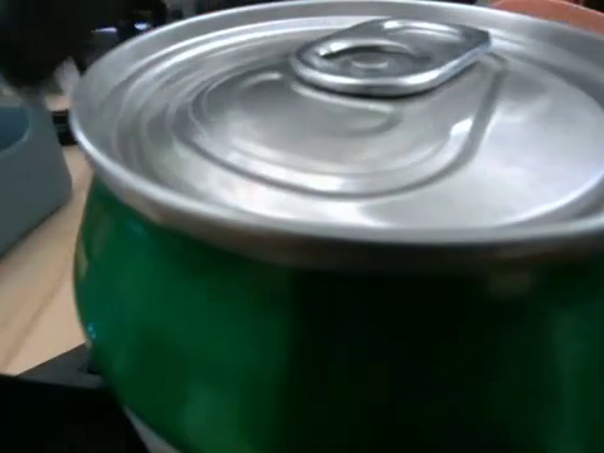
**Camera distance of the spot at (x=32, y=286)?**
31.0 centimeters

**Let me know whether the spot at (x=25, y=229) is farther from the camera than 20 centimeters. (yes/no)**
yes

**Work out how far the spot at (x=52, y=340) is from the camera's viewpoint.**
26.5 centimeters

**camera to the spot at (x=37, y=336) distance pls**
26.8 centimeters

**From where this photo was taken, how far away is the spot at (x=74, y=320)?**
27.6 centimeters

